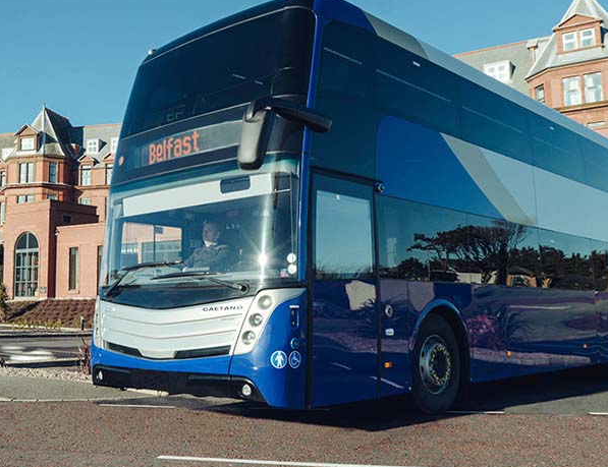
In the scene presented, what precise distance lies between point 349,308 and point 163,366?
1952 millimetres

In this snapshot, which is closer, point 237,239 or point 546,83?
point 237,239

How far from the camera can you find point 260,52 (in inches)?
297

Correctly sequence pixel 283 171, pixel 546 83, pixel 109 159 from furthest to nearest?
pixel 109 159 → pixel 546 83 → pixel 283 171

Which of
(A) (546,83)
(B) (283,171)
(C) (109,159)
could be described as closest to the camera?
(B) (283,171)

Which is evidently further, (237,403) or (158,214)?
(237,403)

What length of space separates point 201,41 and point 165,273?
108 inches

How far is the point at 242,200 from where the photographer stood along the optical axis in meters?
7.08

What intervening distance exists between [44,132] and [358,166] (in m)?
65.2

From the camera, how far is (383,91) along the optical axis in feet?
26.8

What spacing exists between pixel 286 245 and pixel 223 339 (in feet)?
3.52

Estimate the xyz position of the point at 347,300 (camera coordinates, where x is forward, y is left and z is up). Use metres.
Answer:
(7.32, -0.43, -0.66)

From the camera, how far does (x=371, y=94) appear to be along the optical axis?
26.1 ft

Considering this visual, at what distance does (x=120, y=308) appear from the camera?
7841 mm

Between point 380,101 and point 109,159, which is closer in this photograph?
point 380,101

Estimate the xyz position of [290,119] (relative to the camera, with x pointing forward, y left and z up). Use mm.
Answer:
(6782, 127, 1070)

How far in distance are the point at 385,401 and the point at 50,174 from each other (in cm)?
6182

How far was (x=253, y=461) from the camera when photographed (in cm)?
596

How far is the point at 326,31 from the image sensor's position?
7506 mm

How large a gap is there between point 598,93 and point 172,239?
4248 centimetres

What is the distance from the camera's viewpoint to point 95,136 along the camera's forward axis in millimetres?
70361

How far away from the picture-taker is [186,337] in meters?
7.17

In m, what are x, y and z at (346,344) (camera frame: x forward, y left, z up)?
(7.27, -0.42, -1.09)
